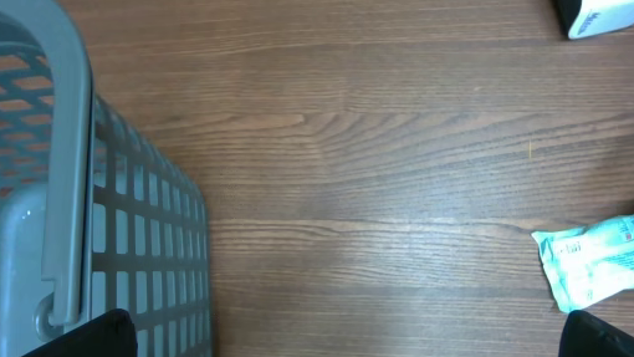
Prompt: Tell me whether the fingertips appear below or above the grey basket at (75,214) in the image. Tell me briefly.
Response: In the image, the fingertips are below the grey basket at (75,214).

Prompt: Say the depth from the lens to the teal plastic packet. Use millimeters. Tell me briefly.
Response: The depth is 403 millimetres.

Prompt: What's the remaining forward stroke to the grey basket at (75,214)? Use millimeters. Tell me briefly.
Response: 75 millimetres forward.

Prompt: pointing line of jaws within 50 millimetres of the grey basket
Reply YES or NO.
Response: NO

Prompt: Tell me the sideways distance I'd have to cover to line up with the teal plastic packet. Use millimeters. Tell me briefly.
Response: Roughly 272 millimetres right for the teal plastic packet.

